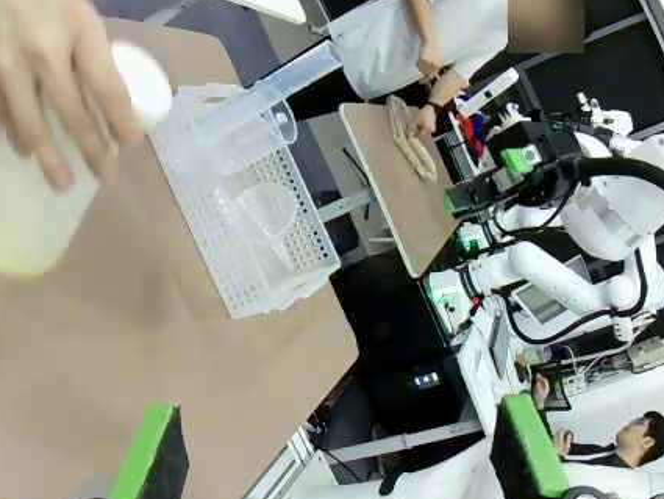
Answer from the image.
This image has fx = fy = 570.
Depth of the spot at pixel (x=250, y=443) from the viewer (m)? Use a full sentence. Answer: The spot at pixel (x=250, y=443) appears at a camera distance of 0.619 m.
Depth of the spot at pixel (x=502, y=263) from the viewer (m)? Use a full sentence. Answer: The spot at pixel (x=502, y=263) appears at a camera distance of 1.776 m.
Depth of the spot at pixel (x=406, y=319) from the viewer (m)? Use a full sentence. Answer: The spot at pixel (x=406, y=319) appears at a camera distance of 1.981 m.
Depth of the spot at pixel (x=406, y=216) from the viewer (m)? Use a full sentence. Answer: The spot at pixel (x=406, y=216) appears at a camera distance of 1.888 m.
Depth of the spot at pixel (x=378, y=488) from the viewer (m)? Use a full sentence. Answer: The spot at pixel (x=378, y=488) appears at a camera distance of 0.775 m.
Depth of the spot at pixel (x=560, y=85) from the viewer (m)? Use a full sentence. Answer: The spot at pixel (x=560, y=85) appears at a camera distance of 4.318 m.
